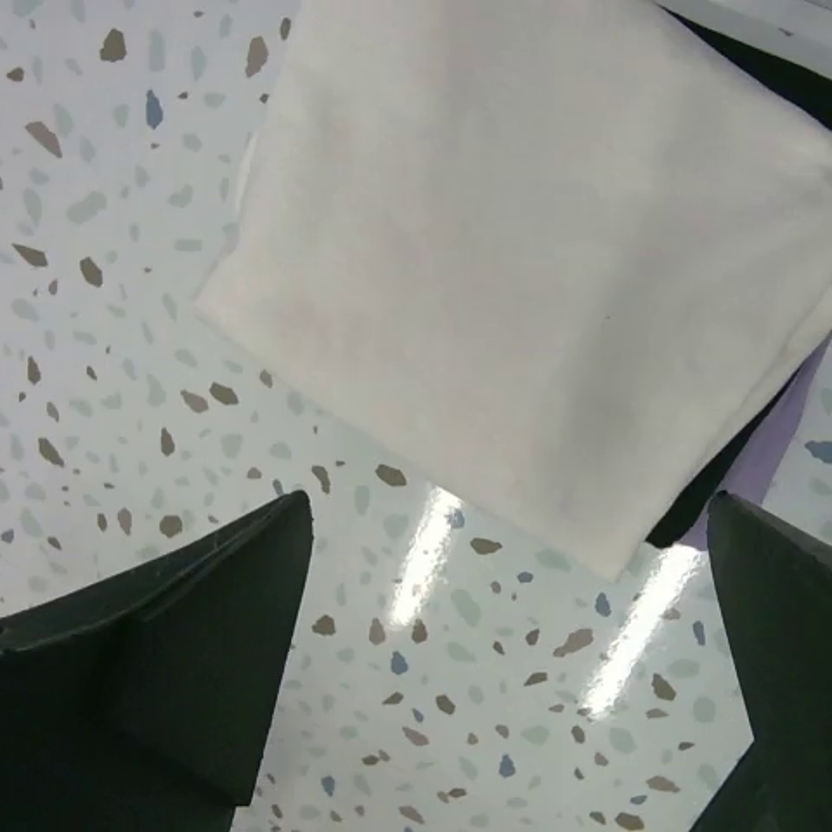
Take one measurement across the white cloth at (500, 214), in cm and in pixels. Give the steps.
Actual size ≈ 25.9 cm
Edge pixels: (285, 64), (767, 399)
Size in the image = √((767 − 285)² + (399 − 64)²) = 587 px
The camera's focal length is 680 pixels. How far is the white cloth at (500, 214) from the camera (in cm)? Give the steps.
Depth = focal length × actual size ÷ size in the image = 680 × 25.9 ÷ 587 = 30.0 cm
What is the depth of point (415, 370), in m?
0.33
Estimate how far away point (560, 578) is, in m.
0.41
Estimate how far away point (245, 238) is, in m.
0.33
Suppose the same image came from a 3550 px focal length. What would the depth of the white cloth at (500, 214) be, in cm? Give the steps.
Depth = focal length × actual size ÷ size in the image = 3550 × 25.9 ÷ 587 = 156.6 cm
